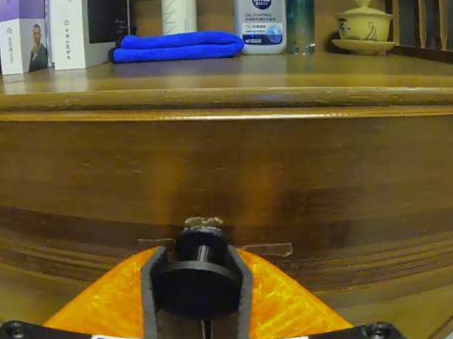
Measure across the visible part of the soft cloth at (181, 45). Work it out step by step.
Actual size ≈ 13.8 cm
Edges: (112, 49), (243, 42)
Apparent size = sqrt((243 - 112)^2 + (49 - 42)^2) = 131 px
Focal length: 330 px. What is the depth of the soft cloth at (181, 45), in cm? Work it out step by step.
Distance = focal length * actual size / apparent size = 330 * 13.8 / 131 = 34.8 cm
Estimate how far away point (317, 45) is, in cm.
47.5
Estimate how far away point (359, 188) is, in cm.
14.6
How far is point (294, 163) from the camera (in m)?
0.142
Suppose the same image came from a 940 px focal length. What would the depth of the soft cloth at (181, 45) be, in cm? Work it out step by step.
Distance = focal length * actual size / apparent size = 940 * 13.8 / 131 = 99.0 cm
